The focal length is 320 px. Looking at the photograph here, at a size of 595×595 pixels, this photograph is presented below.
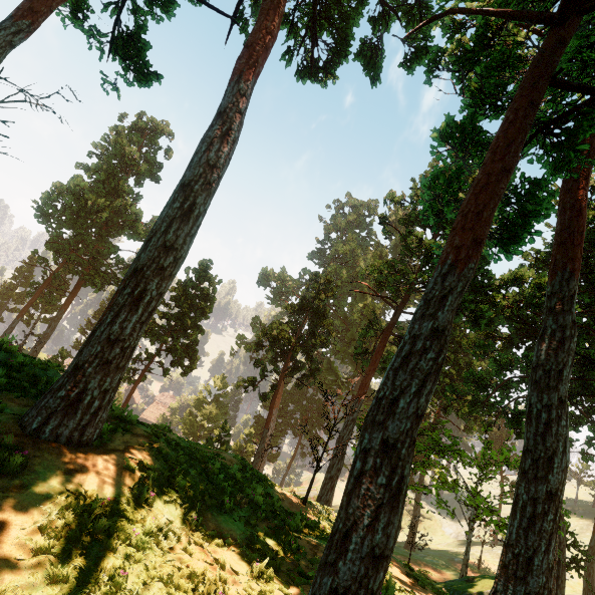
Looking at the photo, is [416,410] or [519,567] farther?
[519,567]

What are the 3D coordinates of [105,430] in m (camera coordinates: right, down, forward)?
(-4.70, 3.27, 7.78)

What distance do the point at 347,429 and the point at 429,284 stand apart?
72.8ft

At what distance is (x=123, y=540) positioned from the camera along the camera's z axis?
5.09 m

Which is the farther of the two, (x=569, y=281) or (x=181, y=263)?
(x=569, y=281)

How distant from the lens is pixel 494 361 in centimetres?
2351

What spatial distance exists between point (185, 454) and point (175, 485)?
2.49 metres

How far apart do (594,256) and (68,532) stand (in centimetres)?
3365

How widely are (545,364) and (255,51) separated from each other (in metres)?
12.7

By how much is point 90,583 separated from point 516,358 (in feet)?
86.3

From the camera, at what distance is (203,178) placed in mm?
8285

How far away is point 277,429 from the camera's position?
2404 inches

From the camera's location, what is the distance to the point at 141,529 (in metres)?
5.56

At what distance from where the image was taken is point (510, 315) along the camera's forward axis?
83.9 ft

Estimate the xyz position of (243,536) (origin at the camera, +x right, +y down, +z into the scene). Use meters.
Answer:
(-1.30, 5.71, 7.62)

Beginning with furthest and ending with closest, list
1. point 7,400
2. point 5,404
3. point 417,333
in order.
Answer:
point 7,400
point 5,404
point 417,333

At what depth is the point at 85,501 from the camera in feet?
17.9

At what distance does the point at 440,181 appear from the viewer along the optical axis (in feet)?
22.6

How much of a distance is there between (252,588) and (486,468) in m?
24.8

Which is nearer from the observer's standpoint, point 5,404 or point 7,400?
point 5,404

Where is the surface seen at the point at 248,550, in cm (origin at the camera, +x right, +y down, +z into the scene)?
(-108, 552, 696)

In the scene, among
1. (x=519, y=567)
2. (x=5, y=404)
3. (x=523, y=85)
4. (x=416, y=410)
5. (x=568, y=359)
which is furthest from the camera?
(x=568, y=359)

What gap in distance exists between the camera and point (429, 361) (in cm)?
370
